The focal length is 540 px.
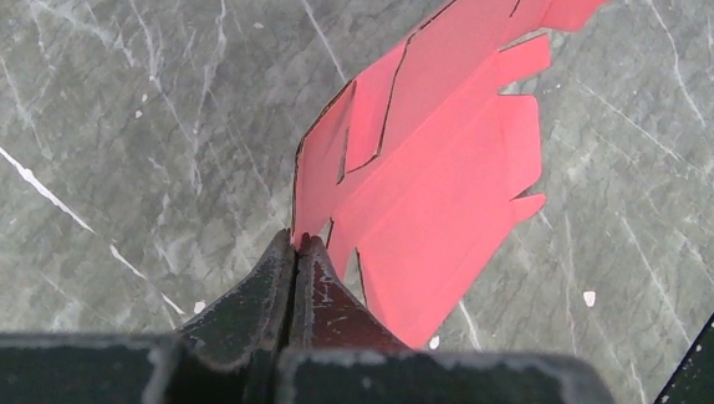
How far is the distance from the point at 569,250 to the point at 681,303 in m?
0.084

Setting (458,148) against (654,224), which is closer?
(458,148)

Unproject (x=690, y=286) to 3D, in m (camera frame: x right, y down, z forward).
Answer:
(0.220, 0.056, 0.369)

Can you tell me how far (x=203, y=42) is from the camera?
0.328 meters

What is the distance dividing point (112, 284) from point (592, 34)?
1.162 feet

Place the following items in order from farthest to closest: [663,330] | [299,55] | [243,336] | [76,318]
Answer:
1. [663,330]
2. [299,55]
3. [76,318]
4. [243,336]

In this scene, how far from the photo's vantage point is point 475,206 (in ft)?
1.086

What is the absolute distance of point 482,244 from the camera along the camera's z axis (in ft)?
1.105

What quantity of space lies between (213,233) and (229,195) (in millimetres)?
24

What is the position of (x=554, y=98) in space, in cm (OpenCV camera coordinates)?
(13.2, -7.0, 36.6)

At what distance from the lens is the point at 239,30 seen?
0.333 metres

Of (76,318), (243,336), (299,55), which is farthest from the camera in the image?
(299,55)

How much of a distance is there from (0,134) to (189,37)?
0.412 feet

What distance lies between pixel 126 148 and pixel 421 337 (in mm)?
208

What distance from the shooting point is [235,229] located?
0.320m

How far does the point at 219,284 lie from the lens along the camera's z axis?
315 mm

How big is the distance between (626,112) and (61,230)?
0.371 meters

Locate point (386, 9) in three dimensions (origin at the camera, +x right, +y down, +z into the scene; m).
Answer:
(0.019, -0.128, 0.352)

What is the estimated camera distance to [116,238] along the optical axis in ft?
1.007

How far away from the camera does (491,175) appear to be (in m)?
0.336

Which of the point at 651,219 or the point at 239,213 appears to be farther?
the point at 651,219

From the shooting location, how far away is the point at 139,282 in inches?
12.07

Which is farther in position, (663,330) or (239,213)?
(663,330)
